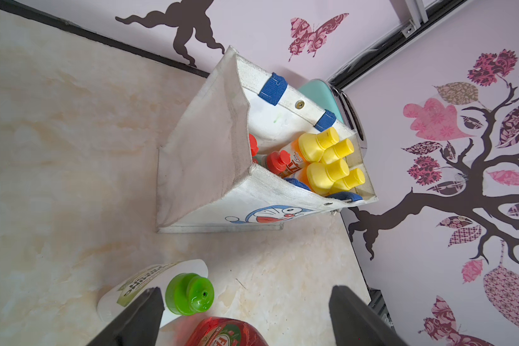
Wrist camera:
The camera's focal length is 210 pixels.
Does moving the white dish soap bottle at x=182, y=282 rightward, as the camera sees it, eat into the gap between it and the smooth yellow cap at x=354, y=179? Yes
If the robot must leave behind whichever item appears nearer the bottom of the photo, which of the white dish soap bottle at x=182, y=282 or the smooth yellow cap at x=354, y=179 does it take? The smooth yellow cap
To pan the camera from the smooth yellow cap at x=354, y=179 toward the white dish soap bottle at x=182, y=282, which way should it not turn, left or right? Right
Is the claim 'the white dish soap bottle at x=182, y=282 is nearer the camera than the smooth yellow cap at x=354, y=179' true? Yes
